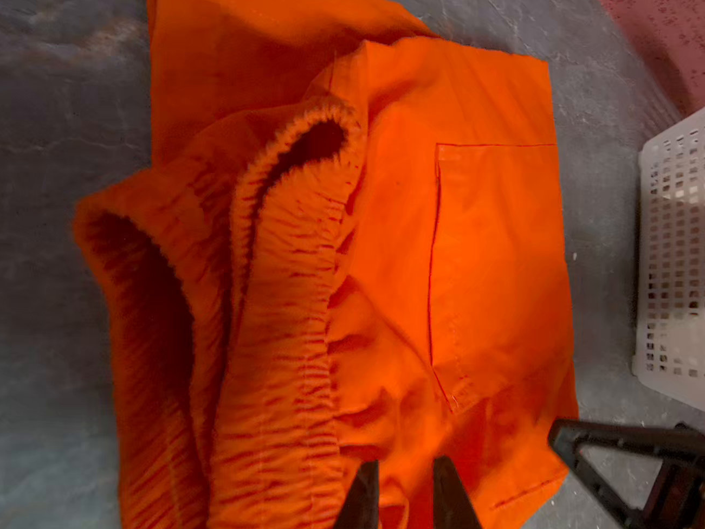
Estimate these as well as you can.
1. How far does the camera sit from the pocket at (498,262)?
0.222m
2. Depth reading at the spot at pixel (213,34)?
0.161m
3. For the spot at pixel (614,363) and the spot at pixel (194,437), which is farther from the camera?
the spot at pixel (614,363)
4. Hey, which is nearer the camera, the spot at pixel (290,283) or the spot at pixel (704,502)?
the spot at pixel (290,283)
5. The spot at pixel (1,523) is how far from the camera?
0.129m
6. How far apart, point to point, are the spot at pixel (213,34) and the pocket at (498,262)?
0.182m
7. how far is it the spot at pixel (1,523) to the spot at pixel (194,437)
0.063m
